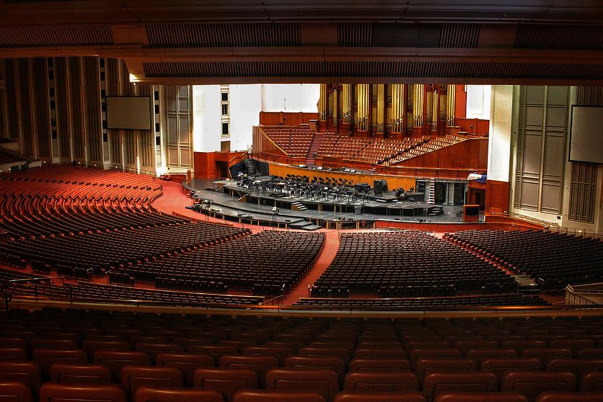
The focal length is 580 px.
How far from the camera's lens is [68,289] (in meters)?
11.4

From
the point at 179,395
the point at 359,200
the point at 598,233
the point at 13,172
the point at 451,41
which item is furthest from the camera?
the point at 13,172

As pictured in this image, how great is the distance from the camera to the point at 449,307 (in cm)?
991

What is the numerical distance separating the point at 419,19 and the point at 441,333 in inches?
226

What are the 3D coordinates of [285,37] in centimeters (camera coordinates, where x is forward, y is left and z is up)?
(1079, 31, 305)

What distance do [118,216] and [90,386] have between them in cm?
1953

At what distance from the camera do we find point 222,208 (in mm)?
26656

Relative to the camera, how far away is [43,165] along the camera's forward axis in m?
34.7

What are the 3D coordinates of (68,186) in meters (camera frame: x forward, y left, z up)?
(28.03, 11.33, 0.70)

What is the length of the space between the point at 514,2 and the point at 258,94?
2793cm

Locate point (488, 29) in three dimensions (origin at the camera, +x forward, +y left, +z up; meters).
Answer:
(10.46, -3.38, 3.10)

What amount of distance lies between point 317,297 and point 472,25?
6484 millimetres

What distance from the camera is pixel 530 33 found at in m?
10.5

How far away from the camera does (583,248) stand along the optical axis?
17516 millimetres

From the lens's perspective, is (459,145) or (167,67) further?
(459,145)

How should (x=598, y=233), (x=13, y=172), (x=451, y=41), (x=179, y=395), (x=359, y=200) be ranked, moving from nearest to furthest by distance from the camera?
1. (x=179, y=395)
2. (x=451, y=41)
3. (x=598, y=233)
4. (x=359, y=200)
5. (x=13, y=172)

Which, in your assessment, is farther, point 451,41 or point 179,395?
point 451,41

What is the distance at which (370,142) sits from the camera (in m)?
31.6

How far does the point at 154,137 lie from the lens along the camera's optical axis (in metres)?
34.3

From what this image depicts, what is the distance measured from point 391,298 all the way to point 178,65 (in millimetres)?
6647

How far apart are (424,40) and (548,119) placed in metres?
13.5

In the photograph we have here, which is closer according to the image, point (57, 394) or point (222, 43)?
point (57, 394)

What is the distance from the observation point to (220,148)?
3453 cm
